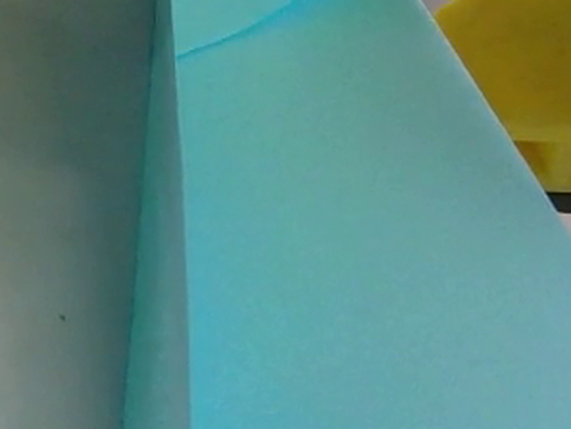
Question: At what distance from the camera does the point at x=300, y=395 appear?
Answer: 10.3 cm

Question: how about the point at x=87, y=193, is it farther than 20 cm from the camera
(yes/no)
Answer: no

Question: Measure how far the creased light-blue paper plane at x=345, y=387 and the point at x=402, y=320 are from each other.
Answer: 1.4 cm

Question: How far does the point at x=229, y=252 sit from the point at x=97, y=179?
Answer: 2.1 cm

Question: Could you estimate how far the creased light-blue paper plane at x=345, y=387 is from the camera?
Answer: 10.6 cm

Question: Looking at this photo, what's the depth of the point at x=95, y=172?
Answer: 9.9 cm

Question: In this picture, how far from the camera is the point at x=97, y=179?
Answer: 9.9 cm

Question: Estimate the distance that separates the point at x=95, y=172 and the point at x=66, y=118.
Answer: 0.8 cm

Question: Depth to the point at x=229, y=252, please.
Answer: 10.6 cm

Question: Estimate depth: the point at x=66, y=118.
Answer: 9.8 cm

